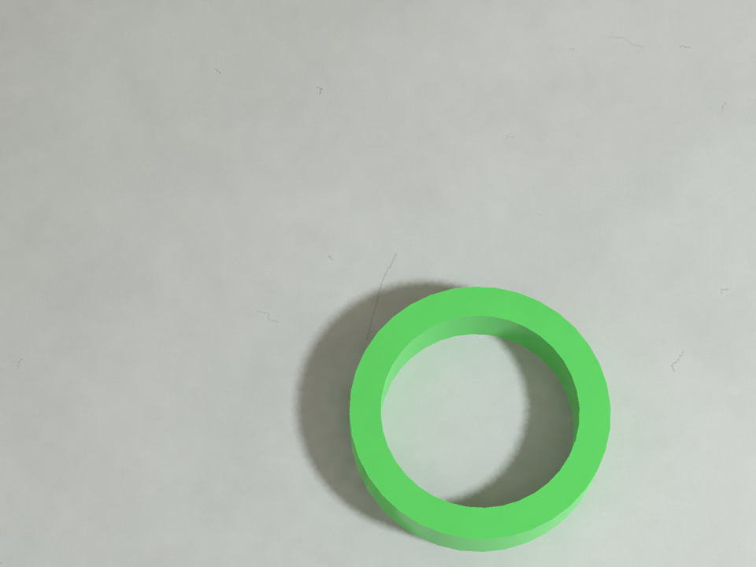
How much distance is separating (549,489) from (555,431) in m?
0.04

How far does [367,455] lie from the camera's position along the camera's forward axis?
78.3cm

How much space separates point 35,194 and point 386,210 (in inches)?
5.64

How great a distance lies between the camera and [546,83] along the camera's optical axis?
85.9 cm

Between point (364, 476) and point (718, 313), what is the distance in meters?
0.16

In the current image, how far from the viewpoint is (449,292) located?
0.80m

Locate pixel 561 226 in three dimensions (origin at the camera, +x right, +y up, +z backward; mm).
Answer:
(74, 23, -839)

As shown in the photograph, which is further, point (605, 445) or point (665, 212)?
point (665, 212)

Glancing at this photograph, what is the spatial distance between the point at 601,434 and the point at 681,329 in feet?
0.22

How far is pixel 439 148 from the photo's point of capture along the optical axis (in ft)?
2.79

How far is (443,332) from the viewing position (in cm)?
81.4

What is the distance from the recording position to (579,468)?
781mm

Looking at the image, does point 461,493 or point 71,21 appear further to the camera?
point 71,21

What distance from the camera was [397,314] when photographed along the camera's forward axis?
0.80 meters

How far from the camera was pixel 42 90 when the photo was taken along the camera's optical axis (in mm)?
857

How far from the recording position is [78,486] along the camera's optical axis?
803 mm

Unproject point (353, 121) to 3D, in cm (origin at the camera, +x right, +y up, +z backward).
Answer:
(-1.0, 6.7, -85.3)

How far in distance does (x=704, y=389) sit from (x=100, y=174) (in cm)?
25.9

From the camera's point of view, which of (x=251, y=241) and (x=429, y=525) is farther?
(x=251, y=241)

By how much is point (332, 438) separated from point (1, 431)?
0.426ft

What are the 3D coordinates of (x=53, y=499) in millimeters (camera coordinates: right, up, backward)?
(-126, -84, -801)
